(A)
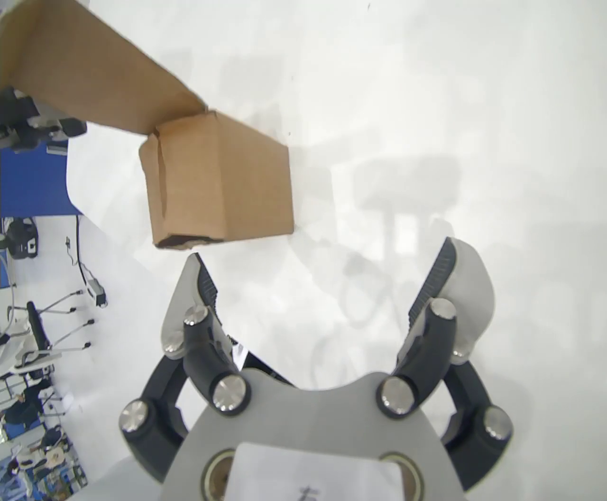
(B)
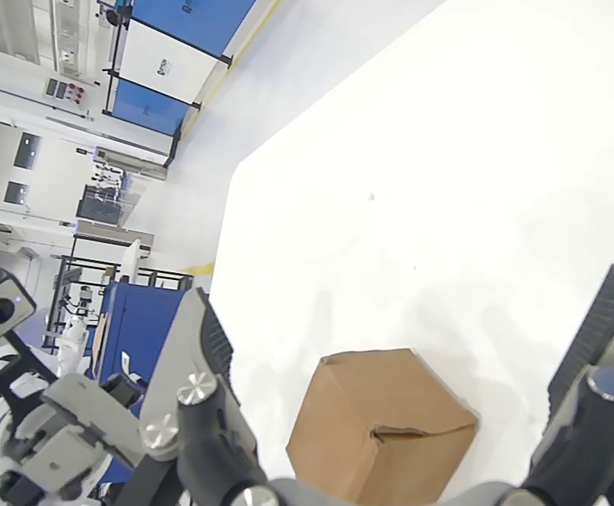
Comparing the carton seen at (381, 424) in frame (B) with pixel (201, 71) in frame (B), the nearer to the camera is the carton seen at (381, 424) in frame (B).
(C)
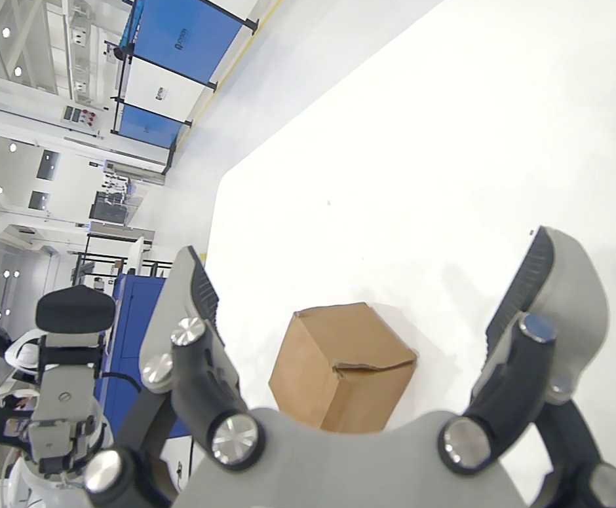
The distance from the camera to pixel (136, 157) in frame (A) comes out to 31.0 centimetres.
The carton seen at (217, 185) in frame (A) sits 13.6 centimetres from the camera.
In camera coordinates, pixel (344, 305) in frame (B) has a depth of 38.0 centimetres.
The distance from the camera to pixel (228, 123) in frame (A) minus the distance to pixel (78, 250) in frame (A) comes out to -214.9 centimetres.
